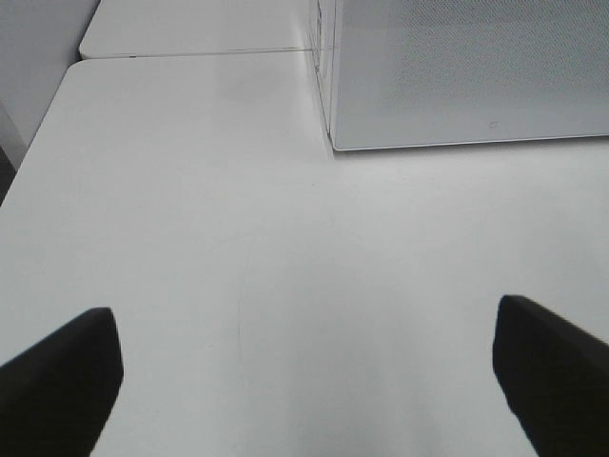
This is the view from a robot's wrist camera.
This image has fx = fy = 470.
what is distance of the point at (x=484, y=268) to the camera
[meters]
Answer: Roughly 0.419 meters from the viewpoint.
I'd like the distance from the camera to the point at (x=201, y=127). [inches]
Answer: The point at (x=201, y=127) sits about 22.4 inches away.
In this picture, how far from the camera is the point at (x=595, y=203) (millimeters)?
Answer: Its depth is about 472 millimeters.
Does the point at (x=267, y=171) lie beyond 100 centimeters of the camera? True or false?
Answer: False
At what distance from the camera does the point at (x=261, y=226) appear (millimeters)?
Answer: It's 459 millimeters away.
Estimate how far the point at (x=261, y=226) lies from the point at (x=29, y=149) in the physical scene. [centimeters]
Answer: Roughly 29.8 centimeters.
